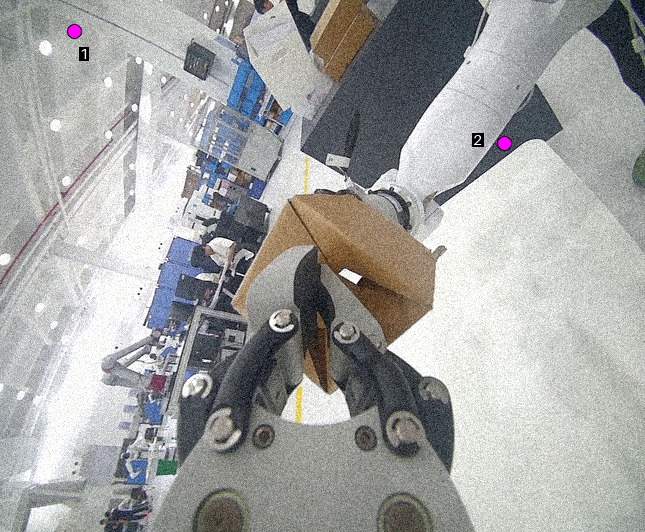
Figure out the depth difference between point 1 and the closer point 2 The depth of point 1 exceeds that of point 2 by 12.0 ft.
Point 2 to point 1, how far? The Euclidean distance from point 2 to point 1 measures 28.9 ft.
